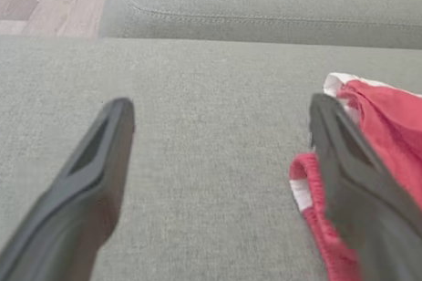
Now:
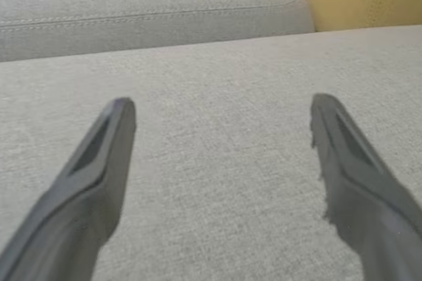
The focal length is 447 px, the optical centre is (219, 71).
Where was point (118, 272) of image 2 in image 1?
hidden
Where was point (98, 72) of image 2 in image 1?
[321, 55]
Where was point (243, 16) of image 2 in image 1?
[420, 33]
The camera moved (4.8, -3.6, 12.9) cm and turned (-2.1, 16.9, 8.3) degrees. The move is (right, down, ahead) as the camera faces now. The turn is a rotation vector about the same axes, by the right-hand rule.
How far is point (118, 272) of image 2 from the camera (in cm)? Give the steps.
Match in image 1: hidden, so can't triangulate
Depth ≈ 17.1 cm
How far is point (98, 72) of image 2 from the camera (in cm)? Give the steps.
Match in image 1: (321, 55)
Lens distortion: small
Corrected for the turn = (321, 55) rotated by (2.1, -16.9, -8.3) degrees = (183, 34)
Shift in x = 183 - 98 = 85 px
Pixels from centre = 183 - 219 = -36 px
Depth = (focal length * move right - pixels from centre * move ahead) / shift = (447 * 4.8 - (-36) * 12.9) / 85 = (2145.6 - (-464.4)) / 85 = 2610 / 85 = 30.7 cm
